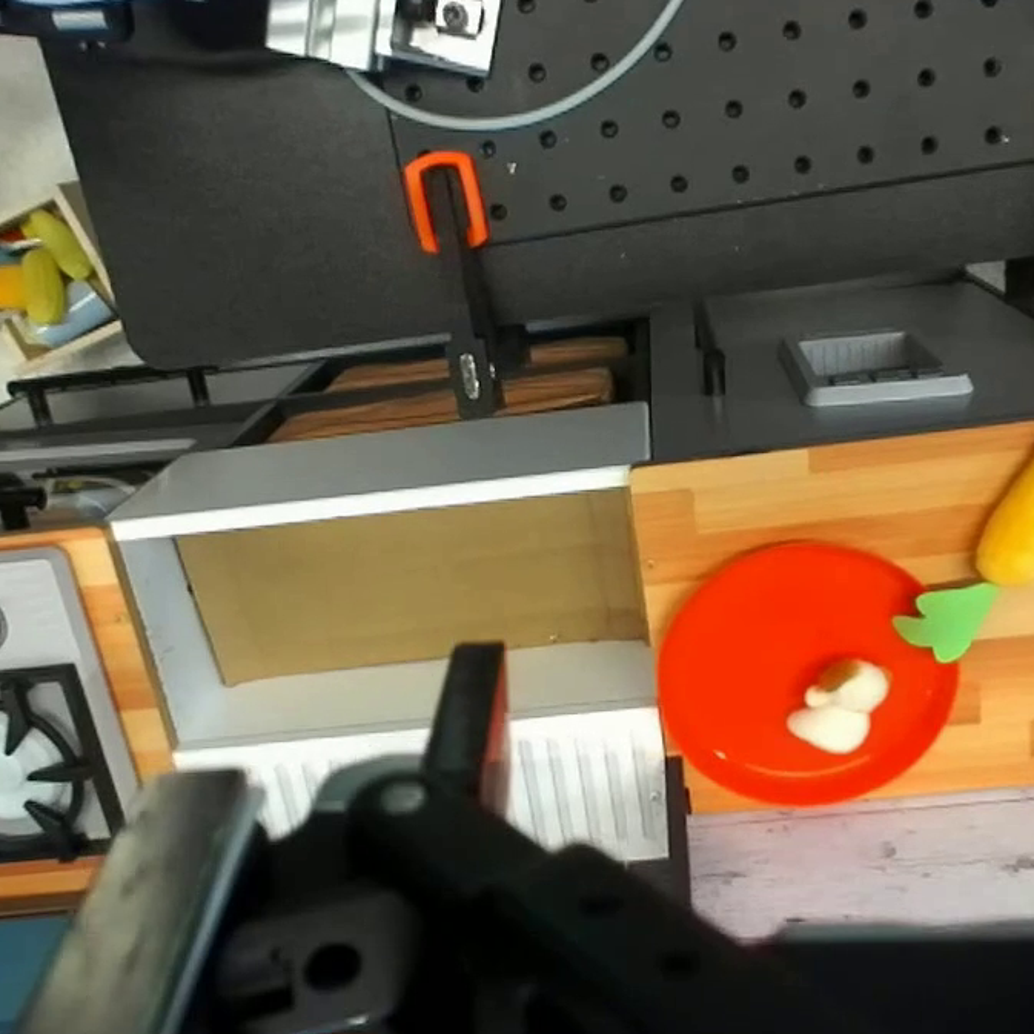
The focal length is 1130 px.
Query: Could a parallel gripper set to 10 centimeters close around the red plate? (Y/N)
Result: N
